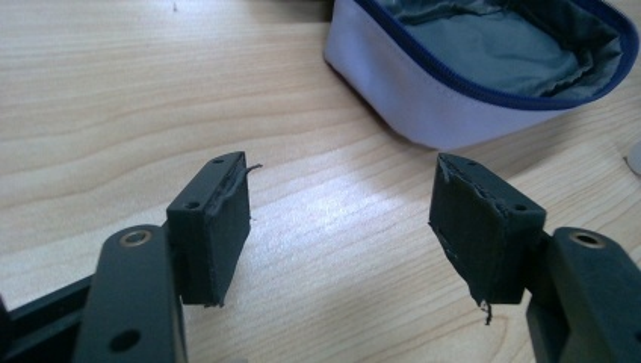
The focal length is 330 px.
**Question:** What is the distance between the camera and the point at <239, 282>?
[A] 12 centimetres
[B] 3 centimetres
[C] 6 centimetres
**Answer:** A

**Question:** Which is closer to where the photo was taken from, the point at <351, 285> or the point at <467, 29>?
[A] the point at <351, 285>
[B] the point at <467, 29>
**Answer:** A

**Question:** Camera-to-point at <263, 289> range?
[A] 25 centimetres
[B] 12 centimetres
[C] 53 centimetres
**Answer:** B

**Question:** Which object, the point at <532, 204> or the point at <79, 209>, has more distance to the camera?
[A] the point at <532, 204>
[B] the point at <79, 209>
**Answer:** B

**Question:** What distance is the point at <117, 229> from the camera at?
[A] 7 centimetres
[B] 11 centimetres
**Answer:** B

